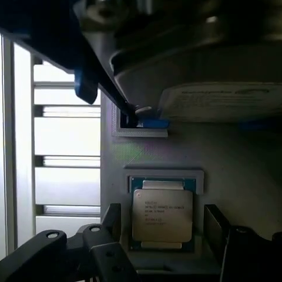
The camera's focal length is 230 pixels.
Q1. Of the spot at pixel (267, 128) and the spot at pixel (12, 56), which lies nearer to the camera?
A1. The spot at pixel (267, 128).

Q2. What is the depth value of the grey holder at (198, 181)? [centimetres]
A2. 15.9 centimetres.

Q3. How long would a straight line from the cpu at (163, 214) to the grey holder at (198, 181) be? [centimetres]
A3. 3.3 centimetres.

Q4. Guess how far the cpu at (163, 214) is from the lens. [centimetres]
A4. 15.8 centimetres.

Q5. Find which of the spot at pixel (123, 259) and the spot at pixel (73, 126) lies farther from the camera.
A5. The spot at pixel (73, 126).

